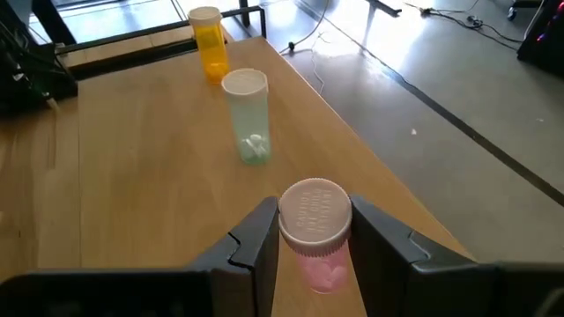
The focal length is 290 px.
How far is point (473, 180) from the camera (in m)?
1.377
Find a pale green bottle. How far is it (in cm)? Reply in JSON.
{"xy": [247, 116], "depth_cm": 17.0}
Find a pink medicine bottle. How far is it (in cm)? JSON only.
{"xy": [315, 231], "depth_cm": 9.1}
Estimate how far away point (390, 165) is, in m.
1.452
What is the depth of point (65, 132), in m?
0.445
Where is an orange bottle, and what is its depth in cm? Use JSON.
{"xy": [210, 40], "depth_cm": 23.9}
